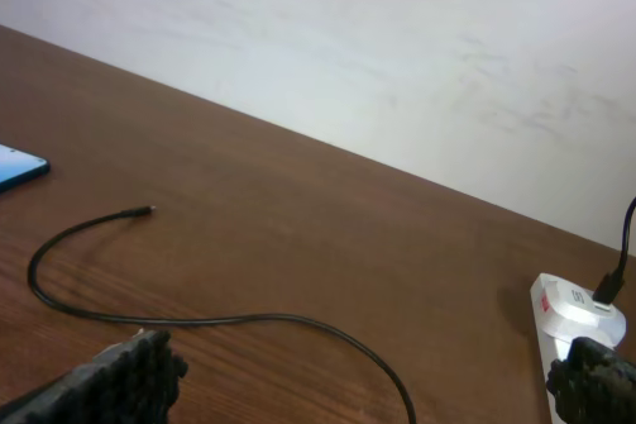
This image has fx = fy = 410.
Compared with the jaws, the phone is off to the left.
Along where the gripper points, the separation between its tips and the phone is 27.1 cm.
